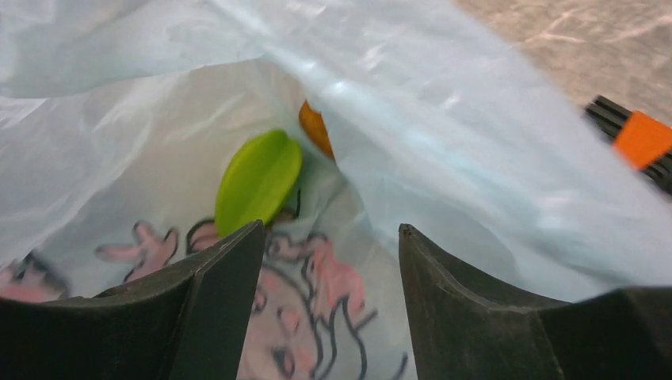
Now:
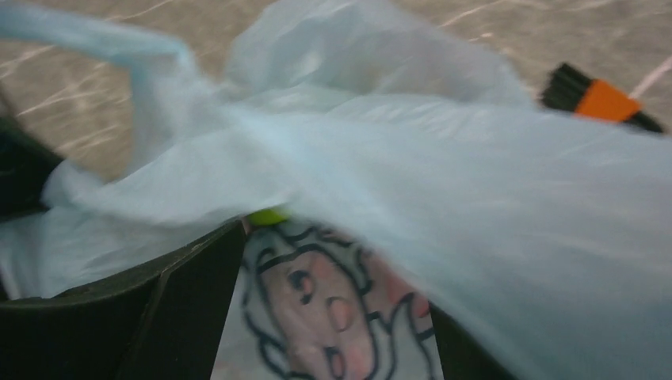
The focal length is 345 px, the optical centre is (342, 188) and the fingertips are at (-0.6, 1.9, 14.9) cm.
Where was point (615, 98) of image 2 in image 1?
[653, 132]
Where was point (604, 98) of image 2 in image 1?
[640, 133]
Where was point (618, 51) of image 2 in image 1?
[659, 79]
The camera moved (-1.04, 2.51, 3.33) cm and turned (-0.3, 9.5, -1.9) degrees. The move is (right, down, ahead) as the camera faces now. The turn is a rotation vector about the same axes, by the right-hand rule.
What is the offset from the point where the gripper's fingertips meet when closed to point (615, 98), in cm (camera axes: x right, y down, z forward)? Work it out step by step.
In image 1: (653, 132)
Lens distortion: small
Corrected for the turn = (653, 132) rotated by (0.3, -9.5, 1.9) degrees = (564, 145)
Shift in x = 564 - 615 = -51 px
Pixels from centre = 564 - 342 = 222 px
Depth = (focal length * move right - pixels from centre * move ahead) / shift = (345 * (-1.04) - 222 * 3.33) / (-51) = (-358.8 - 739.26) / (-51) = -1098.06 / (-51) = 21.5 cm
Right of the camera ≈ 17.3 cm
Down from the camera ≈ -5.7 cm
Offset = (right, down, depth) - fingertips = (17.3, -5.7, 21.5) - (-0.6, 1.9, 14.9) = (17.9, -7.6, 6.6) cm
Between the fingers? no
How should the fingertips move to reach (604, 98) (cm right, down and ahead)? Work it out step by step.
In image 1: (640, 133)
Lens distortion: small
Corrected for the turn = (640, 133) rotated by (0.3, -9.5, 1.9) degrees = (554, 145)
Shift in x = 554 - 604 = -50 px
Pixels from centre = 554 - 342 = 212 px
Depth = (focal length * move right - pixels from centre * move ahead) / shift = (345 * (-1.04) - 212 * 3.33) / (-50) = (-358.8 - 705.96) / (-50) = -1064.76 / (-50) = 21.3 cm
Right of the camera ≈ 16.4 cm
Down from the camera ≈ -5.6 cm
Offset = (right, down, depth) - fingertips = (16.4, -5.6, 21.3) - (-0.6, 1.9, 14.9) = (17.0, -7.5, 6.4) cm
Between the fingers? no
